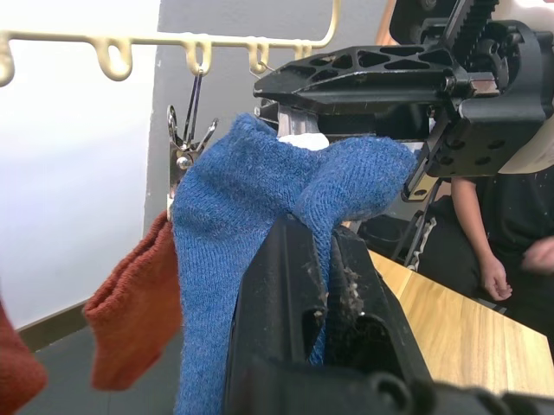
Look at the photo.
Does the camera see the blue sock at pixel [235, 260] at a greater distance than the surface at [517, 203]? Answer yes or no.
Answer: No
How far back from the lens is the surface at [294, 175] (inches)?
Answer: 4.0 inches
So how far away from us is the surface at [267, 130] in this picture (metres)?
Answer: 0.105 metres
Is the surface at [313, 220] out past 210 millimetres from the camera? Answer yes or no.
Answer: No
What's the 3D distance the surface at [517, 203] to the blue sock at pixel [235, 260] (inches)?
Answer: 41.4 inches
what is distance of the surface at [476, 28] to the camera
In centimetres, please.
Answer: 10.8 centimetres
